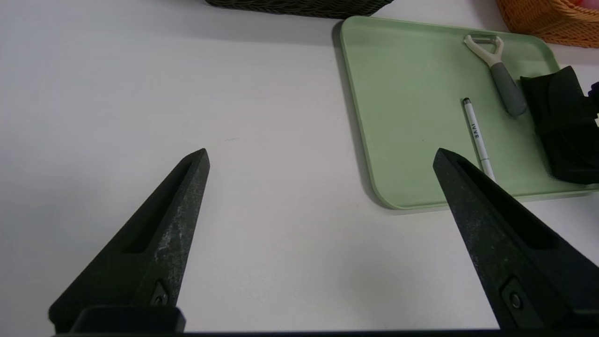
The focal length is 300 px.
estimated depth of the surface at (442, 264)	12.9 inches
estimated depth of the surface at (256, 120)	12.9 inches
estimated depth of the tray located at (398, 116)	14.8 inches
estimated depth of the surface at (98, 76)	11.9 inches
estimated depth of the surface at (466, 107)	16.0 inches
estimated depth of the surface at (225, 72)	13.3 inches
